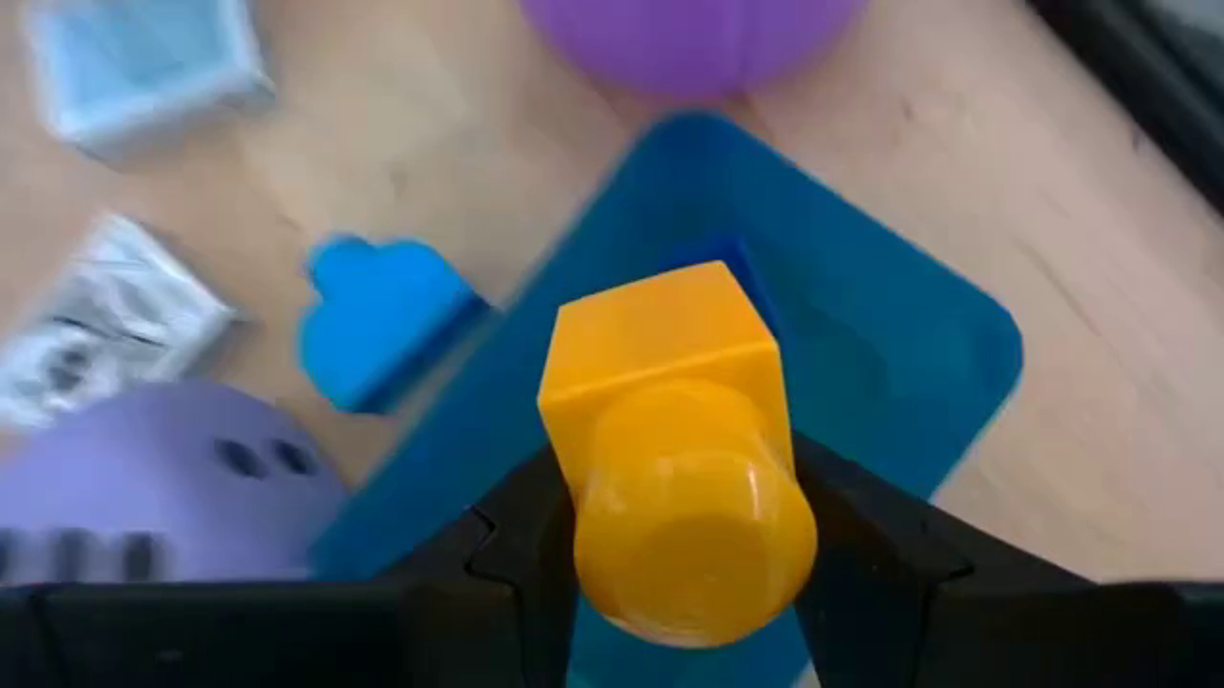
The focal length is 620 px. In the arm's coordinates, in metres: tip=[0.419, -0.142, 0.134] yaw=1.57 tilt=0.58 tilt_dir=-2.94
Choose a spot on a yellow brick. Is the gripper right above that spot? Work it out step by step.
Yellow brick: at (674, 469)
Spot straight below the gripper: (674, 452)
Error right in the image ≈ 0.002 m
Error up in the image ≈ -0.004 m
Image right, in the arm's axes = (cos(yaw), sin(yaw)) = (cos(1.57), sin(1.57)) = (0.001, 1.000)
Image up, in the arm's axes = (-sin(yaw), cos(yaw)) = (-1.000, 0.001)
Move = error right × image right + error up × image up = 0.002 × (0.001, 1.000) + (-0.004) × (-1.000, 0.001) = (0.004, 0.002) m
Target = tip + move = (0.419, -0.142) + (0.004, 0.002) = (0.423, -0.140) m
Distance to move = √(0.004² + 0.002²) = 0.004 m
Lined up (within 0.02 m)? 0.004 < 0.02, so yes
